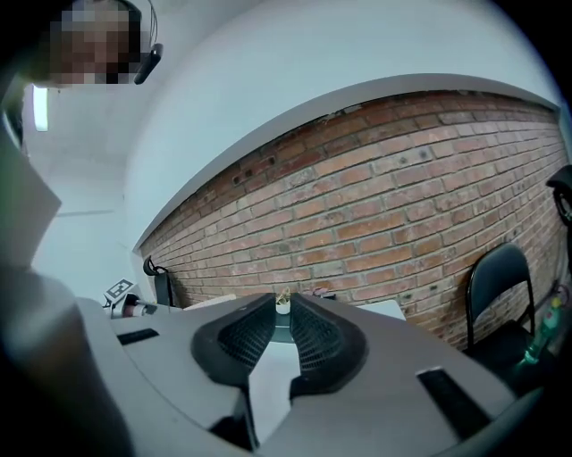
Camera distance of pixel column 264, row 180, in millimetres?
Approximately 537 millimetres.

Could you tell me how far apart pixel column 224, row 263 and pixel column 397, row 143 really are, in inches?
roughly 36.1 inches

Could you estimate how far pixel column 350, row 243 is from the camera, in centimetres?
Somewhere near 43.0 centimetres.

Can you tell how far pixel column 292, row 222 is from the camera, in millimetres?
It's about 511 millimetres away.

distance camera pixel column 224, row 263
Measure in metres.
Its depth is about 0.675 metres.

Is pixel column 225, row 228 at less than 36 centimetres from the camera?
No.

